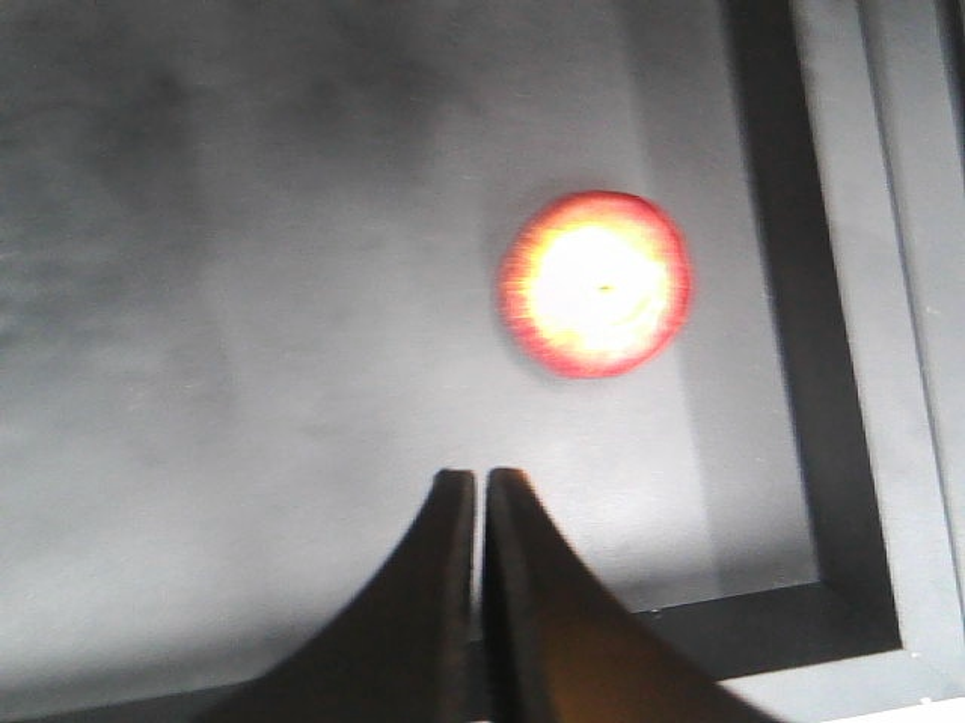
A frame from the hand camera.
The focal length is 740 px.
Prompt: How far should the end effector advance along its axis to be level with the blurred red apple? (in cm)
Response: 17.5 centimetres

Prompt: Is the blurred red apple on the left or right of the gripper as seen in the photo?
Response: right

